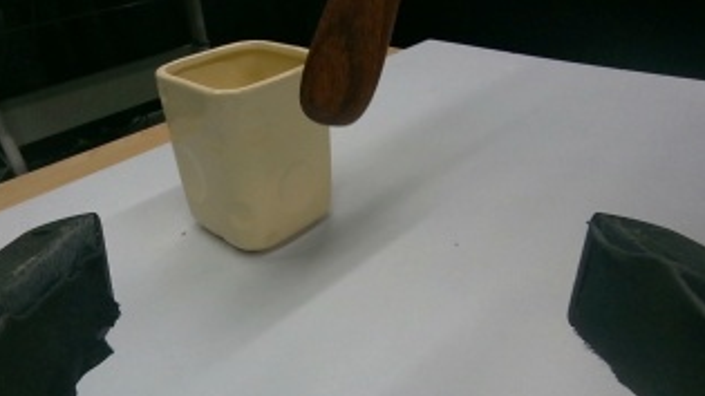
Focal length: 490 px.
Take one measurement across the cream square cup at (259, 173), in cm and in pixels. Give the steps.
Actual size ~ 13.5 cm
Edge pixels: (227, 45), (277, 244)
Apparent size = sqrt((277 - 227)**2 + (244 - 45)**2) = 205 px
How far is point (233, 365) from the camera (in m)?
0.246
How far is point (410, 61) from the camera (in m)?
0.637
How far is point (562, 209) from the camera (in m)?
0.338
